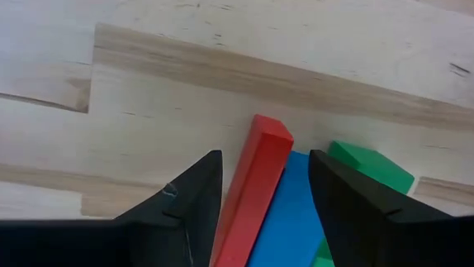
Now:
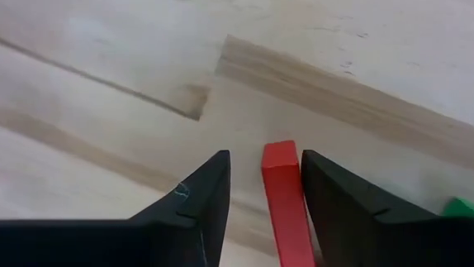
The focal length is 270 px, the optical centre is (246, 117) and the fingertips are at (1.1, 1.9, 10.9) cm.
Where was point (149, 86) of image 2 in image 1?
[25, 87]
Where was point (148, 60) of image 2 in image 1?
[17, 60]
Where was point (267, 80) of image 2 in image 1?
[146, 62]
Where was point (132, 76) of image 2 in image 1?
[4, 79]
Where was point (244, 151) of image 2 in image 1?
[138, 134]
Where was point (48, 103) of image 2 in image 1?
out of view
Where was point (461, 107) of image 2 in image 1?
[321, 61]
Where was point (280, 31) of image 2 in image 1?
[148, 13]
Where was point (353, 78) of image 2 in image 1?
[226, 49]
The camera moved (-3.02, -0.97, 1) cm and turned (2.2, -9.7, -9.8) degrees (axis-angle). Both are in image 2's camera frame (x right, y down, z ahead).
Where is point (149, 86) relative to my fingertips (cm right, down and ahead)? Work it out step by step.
Same point in image 1: (25, 87)
Lens distortion: small
Corrected for the turn = (25, 87) rotated by (-2.2, 9.7, 9.8) degrees = (100, 71)
Disparity in x = 100 - 149 = -49 px
Pixels from centre = 100 - 246 = -146 px
Depth = (focal length * move right - pixels from centre * move ahead) / disparity = (270 * (-3.02) - (-146) * 1) / (-49) = (-815.4 - (-146)) / (-49) = -669.4 / (-49) = 13.7 cm
Right of the camera = (x - centre x) * depth / focal length = (149 - 246) * 13.7 / 270 = -4.9 cm
Down from the camera = (y - centre y) * depth / focal length = (86 - 117) * 13.7 / 270 = -1.6 cm
Offset = (right, down, depth) - fingertips = (-4.9, -1.6, 13.7) - (1.1, 1.9, 10.9) = (-6.0, -3.5, 2.8) cm
Would the fingertips close on that exact spot? no
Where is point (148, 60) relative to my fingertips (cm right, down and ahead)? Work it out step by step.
Same point in image 1: (17, 60)
Lens distortion: small
Corrected for the turn = (17, 60) rotated by (-2.2, 9.7, 9.8) degrees = (98, 46)
Disparity in x = 98 - 148 = -50 px
Pixels from centre = 98 - 246 = -148 px
Depth = (focal length * move right - pixels from centre * move ahead) / disparity = (270 * (-3.02) - (-148) * 1) / (-50) = (-815.4 - (-148)) / (-50) = -667.4 / (-50) = 13.3 cm
Right of the camera = (x - centre x) * depth / focal length = (148 - 246) * 13.3 / 270 = -4.8 cm
Down from the camera = (y - centre y) * depth / focal length = (60 - 117) * 13.3 / 270 = -2.8 cm
Offset = (right, down, depth) - fingertips = (-4.8, -2.8, 13.3) - (1.1, 1.9, 10.9) = (-5.9, -4.7, 2.4) cm
Would the fingertips close on that exact spot? no
